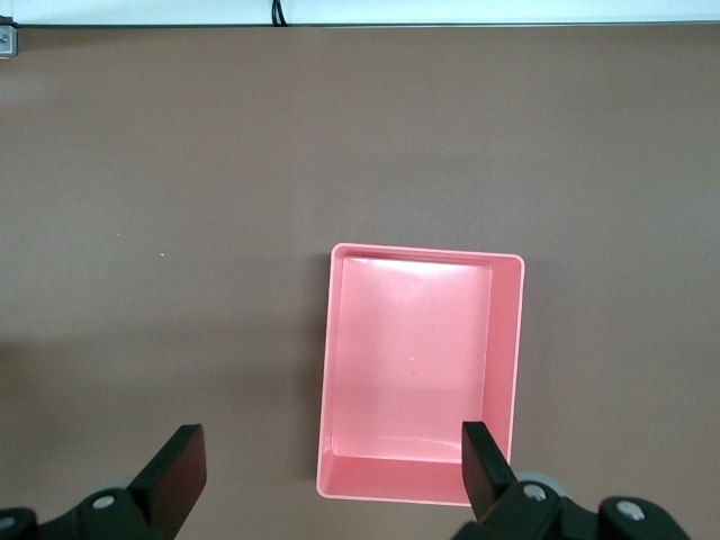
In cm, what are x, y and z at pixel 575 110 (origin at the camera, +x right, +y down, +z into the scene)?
(31.0, -23.5, 63.0)

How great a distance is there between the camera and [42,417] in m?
0.644

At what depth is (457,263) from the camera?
0.633 meters

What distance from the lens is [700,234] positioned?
63.3cm

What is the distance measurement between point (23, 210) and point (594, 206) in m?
0.842

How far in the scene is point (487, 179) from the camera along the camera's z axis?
0.633 meters

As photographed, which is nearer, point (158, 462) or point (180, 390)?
point (158, 462)

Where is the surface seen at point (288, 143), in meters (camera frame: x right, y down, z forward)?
(-0.108, -0.187, 0.634)

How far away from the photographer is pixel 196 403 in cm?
64.3

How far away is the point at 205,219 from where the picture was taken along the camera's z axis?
2.090 feet

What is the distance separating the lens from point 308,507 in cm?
64.6

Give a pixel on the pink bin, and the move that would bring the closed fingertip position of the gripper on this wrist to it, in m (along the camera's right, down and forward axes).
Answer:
(410, 478), offset (0.076, 0.225, 0.432)

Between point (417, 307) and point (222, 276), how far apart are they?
0.291m

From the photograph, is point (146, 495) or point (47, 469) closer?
point (146, 495)

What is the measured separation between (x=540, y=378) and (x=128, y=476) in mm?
630

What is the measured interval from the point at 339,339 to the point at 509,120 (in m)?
0.404

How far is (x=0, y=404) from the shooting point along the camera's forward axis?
0.644 meters
